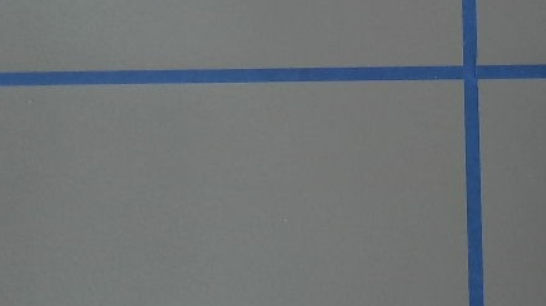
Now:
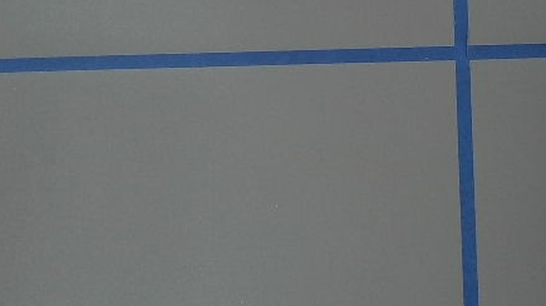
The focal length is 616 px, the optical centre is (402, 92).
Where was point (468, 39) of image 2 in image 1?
[477, 59]
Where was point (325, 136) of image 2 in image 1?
[335, 152]
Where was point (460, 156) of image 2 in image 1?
[467, 174]
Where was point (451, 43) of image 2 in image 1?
[460, 62]
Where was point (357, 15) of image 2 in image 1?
[367, 34]
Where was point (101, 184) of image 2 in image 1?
[113, 197]
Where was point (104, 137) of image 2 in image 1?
[117, 151]
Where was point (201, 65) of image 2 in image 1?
[214, 81]
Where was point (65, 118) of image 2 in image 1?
[80, 131]
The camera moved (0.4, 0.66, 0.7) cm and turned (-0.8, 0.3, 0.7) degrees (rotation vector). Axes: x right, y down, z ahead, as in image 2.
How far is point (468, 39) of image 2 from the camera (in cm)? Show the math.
Same point in image 1: (477, 59)
Lens distortion: small
With the camera's turn undone = (477, 59) rotated by (0.8, -0.3, -0.7) degrees = (473, 49)
Parallax in y = 49 - 39 = 10 px
Pixels from centre = 49 - 92 = -43 px
Depth = (focal length * move down - pixels from centre * move ahead) / parallax = (616 * 0.66 - (-43) * 0.7) / 10 = (406.56 - (-30.1)) / 10 = 436.66 / 10 = 43.7 cm
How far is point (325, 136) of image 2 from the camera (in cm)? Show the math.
Same point in image 1: (335, 152)
Lens distortion: small
With the camera's turn undone = (335, 152) rotated by (0.8, -0.3, -0.7) degrees = (333, 144)
Parallax in x = 333 - 325 = 8 px, too small to triangulate
Estimated depth: about 43.5 cm
